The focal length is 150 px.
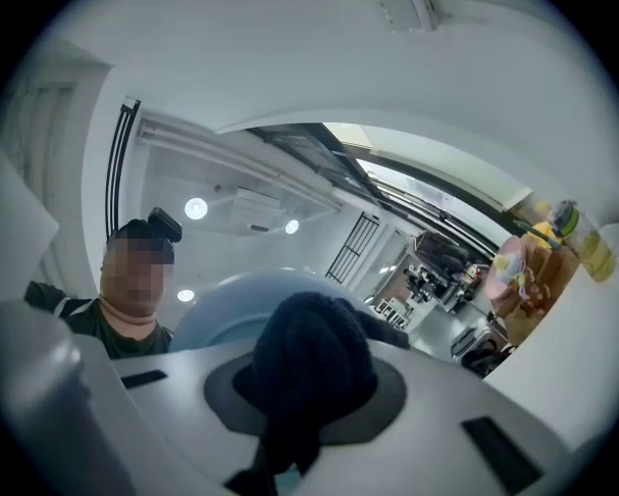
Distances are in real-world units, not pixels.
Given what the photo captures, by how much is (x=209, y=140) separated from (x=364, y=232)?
4475mm

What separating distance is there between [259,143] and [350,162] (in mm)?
2123

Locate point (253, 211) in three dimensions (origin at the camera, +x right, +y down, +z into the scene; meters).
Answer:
(-1.625, -1.055, 4.246)

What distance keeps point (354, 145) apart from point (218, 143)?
8.468 ft

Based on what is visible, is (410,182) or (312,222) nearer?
(410,182)

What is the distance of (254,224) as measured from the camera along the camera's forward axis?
4.46 metres

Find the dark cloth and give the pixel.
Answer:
(310, 364)

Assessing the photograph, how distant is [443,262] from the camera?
6.626 ft

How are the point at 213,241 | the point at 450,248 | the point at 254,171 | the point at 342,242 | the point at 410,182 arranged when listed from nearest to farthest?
1. the point at 410,182
2. the point at 450,248
3. the point at 254,171
4. the point at 213,241
5. the point at 342,242

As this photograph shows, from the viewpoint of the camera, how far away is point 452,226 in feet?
5.03

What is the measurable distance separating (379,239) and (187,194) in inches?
203.39

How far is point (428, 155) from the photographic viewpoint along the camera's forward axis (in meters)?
0.88

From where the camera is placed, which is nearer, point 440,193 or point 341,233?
point 440,193

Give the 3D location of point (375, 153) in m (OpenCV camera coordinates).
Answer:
(0.669, -0.964, 1.349)

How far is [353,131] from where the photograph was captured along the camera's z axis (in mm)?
1198

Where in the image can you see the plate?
(222, 304)

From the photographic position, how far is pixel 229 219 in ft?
12.90

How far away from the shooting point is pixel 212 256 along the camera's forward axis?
4.09 meters

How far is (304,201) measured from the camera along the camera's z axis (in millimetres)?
5108
